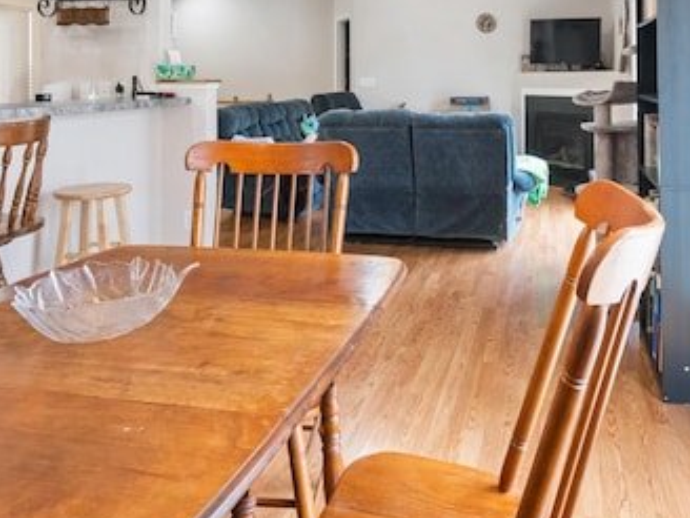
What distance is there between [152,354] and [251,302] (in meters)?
0.29

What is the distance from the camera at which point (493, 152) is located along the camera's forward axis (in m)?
4.90

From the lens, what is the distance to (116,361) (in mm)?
1111

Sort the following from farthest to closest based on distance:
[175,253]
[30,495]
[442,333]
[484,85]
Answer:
[484,85] > [442,333] > [175,253] > [30,495]

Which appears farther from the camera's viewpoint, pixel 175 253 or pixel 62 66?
pixel 62 66

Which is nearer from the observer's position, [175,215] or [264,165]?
[264,165]

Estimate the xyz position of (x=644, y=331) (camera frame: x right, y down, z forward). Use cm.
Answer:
(136, 33, 329)

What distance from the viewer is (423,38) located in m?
8.83

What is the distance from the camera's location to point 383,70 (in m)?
9.00

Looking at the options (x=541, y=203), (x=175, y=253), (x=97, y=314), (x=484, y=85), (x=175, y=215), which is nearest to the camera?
(x=97, y=314)

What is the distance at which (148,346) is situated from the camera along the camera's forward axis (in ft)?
3.84

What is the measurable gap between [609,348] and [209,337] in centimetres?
63

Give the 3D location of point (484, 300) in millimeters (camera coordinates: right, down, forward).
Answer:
(757, 217, 3972)

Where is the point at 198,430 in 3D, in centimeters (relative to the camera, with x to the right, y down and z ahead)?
(-16, 19, 89)

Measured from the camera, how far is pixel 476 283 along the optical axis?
4.31 metres

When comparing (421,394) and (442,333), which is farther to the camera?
(442,333)

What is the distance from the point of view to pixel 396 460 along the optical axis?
1393 millimetres

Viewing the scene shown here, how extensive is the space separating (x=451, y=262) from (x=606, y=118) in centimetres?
145

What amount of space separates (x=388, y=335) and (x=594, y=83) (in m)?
5.40

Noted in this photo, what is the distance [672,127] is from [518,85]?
6.33 metres

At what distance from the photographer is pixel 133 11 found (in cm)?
447

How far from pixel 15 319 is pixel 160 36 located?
3.54 meters

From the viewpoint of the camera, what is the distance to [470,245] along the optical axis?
528 centimetres
